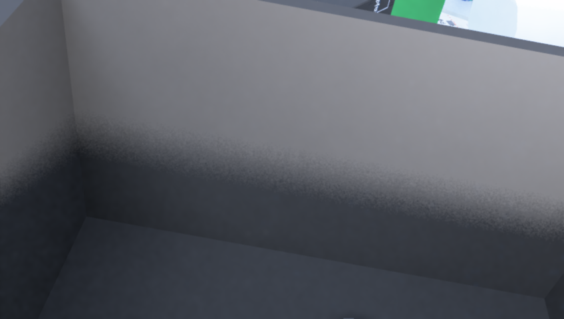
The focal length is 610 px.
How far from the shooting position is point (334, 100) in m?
0.388

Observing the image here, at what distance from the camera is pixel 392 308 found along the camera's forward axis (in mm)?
469

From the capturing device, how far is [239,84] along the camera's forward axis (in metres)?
0.387

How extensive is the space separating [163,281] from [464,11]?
1429mm

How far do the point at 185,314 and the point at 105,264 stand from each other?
0.243ft

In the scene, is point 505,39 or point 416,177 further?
point 416,177

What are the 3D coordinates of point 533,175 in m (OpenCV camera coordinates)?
(0.169, 0.011, 0.410)

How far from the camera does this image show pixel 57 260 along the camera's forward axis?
44.0 centimetres

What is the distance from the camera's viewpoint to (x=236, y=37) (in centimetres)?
36.5

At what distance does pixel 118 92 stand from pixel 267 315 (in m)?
0.192

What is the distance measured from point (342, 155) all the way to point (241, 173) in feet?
0.246

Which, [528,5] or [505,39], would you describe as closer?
[505,39]

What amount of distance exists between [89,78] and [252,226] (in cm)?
16.7

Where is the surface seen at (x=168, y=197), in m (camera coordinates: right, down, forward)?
(-0.087, 0.029, 0.466)

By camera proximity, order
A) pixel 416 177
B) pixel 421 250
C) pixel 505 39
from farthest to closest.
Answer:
pixel 421 250, pixel 416 177, pixel 505 39

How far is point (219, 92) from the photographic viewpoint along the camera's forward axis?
0.394 meters

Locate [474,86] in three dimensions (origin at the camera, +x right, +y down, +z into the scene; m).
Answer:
(0.116, -0.044, 0.369)

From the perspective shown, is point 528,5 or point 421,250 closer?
point 528,5

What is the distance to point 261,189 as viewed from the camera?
0.449 metres

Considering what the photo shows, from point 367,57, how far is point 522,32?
0.474 feet

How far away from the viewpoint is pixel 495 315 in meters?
0.478

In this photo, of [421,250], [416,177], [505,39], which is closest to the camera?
[505,39]

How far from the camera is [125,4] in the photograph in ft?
1.175
